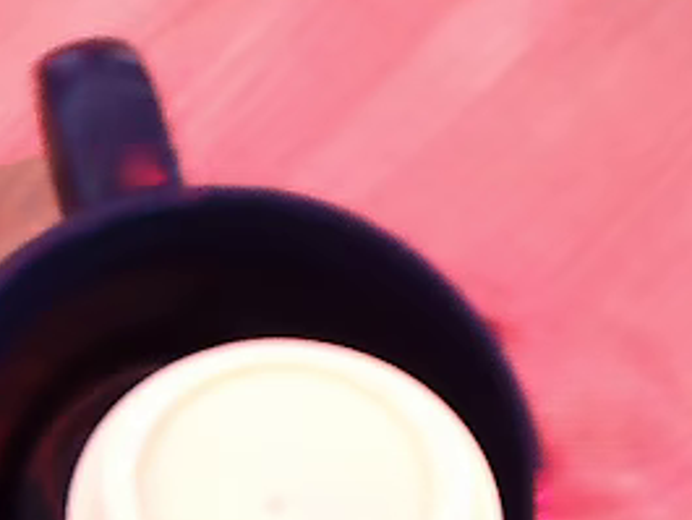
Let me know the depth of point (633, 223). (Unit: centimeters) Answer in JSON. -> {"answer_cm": 26.8}
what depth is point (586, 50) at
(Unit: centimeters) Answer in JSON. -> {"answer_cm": 27.6}
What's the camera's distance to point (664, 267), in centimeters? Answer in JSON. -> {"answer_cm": 26.7}
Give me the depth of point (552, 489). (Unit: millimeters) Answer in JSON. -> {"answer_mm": 250}
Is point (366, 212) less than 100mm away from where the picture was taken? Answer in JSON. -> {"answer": false}
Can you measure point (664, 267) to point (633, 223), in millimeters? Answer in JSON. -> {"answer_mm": 12}
